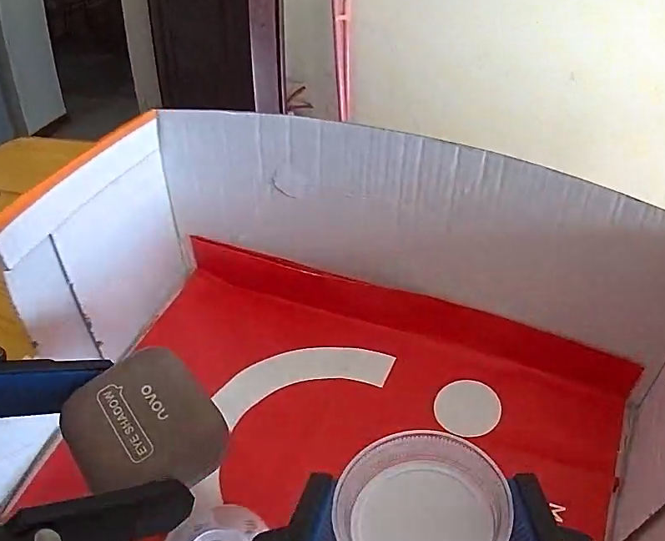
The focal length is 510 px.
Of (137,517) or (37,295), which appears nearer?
(137,517)

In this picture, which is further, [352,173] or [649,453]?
[352,173]

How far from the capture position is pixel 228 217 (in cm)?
27.8

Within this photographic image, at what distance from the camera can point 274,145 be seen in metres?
0.242

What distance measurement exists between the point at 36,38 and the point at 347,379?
2713 mm

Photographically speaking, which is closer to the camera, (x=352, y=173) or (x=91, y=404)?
(x=91, y=404)

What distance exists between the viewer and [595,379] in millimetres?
222

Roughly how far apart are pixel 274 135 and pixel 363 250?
71 millimetres

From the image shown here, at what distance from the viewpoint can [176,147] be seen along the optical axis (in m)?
0.263

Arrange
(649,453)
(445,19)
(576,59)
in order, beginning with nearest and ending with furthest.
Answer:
(649,453) → (576,59) → (445,19)

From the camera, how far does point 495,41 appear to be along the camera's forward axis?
107.4cm

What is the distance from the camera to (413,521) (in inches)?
4.23

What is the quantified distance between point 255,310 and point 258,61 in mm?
757

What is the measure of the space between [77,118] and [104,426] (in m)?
2.836

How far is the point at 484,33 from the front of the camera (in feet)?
3.530

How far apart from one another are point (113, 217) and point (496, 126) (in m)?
1.138

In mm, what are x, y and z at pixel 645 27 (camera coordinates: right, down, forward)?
(628, -558, 869)

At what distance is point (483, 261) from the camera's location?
0.224 m

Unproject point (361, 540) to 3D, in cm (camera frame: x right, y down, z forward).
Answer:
(0.5, 6.0, 10.4)

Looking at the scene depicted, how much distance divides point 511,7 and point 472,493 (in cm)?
116.4

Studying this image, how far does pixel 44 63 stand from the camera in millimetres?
2211

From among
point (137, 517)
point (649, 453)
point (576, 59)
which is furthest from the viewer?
point (576, 59)

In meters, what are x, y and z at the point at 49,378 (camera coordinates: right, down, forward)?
(-0.095, 0.031, 0.150)
